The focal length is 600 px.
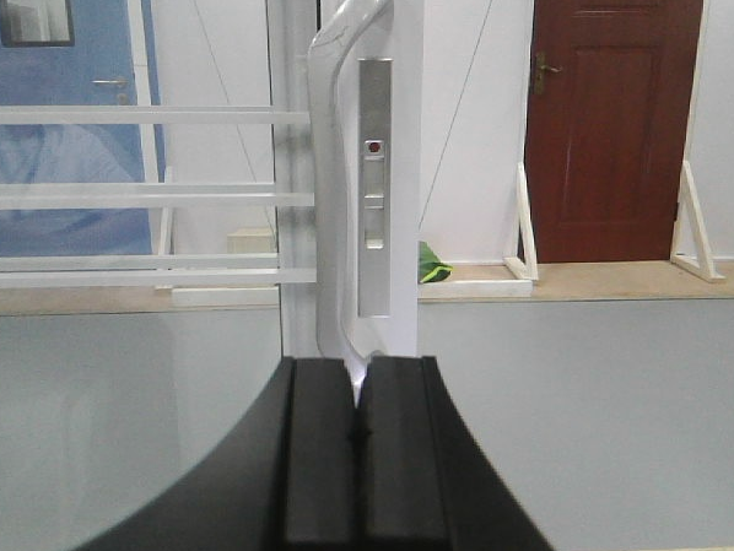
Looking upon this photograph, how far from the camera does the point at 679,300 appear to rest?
9.226ft

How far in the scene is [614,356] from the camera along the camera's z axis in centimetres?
226.7

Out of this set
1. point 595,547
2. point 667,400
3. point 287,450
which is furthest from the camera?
point 667,400

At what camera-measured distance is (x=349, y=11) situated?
16.34 inches

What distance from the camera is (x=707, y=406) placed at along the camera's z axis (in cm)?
194.4

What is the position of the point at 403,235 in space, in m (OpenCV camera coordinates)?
(0.030, -0.033, 0.494)

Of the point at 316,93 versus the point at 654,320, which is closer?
the point at 316,93

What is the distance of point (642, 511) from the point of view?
1477mm

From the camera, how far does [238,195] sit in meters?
0.50

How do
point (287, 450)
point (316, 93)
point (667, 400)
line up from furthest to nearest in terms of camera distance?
point (667, 400), point (316, 93), point (287, 450)

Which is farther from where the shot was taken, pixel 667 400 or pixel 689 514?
pixel 667 400

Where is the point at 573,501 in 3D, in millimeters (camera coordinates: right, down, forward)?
(496, 540, 1506)

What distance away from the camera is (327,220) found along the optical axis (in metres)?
0.44

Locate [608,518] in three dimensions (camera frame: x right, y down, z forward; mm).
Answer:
(555, 558, 1449)

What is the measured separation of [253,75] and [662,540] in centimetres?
137.1

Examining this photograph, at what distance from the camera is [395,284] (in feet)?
1.66

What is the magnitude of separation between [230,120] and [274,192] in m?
0.07

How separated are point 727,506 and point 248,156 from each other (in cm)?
153.1

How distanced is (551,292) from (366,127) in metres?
2.57

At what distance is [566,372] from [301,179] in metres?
1.87

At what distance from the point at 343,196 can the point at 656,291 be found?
281.7cm

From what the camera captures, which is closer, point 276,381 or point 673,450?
point 276,381

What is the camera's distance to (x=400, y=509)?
76 mm
